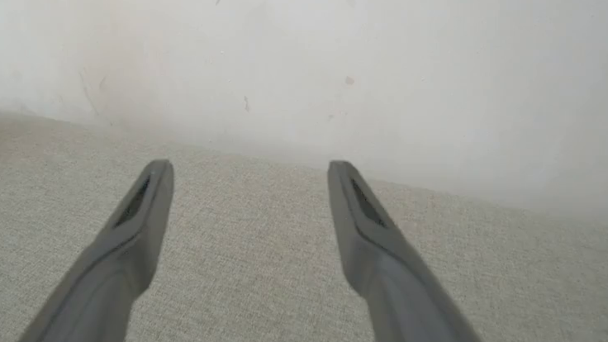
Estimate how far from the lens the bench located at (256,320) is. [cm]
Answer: Roughly 22 centimeters.
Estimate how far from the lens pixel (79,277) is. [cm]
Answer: Roughly 7 centimeters.
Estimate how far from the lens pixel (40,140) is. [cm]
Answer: Roughly 39 centimeters.
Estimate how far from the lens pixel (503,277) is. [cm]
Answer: Roughly 26 centimeters.
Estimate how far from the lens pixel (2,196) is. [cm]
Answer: Roughly 30 centimeters.
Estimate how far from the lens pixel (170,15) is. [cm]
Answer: Roughly 47 centimeters.
